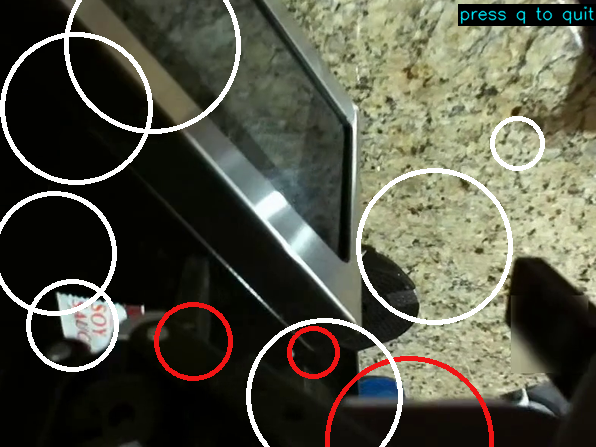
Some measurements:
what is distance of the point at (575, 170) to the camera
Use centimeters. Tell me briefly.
Depth: 53.5 centimetres.

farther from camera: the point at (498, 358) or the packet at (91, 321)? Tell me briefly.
The point at (498, 358) sits farther back.

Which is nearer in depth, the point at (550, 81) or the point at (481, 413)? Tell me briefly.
It looks like the point at (481, 413) is nearer.

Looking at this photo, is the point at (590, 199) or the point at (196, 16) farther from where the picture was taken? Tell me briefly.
The point at (590, 199), it's more distant.

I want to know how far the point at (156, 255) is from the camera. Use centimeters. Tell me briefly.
24.9 centimetres from the camera.

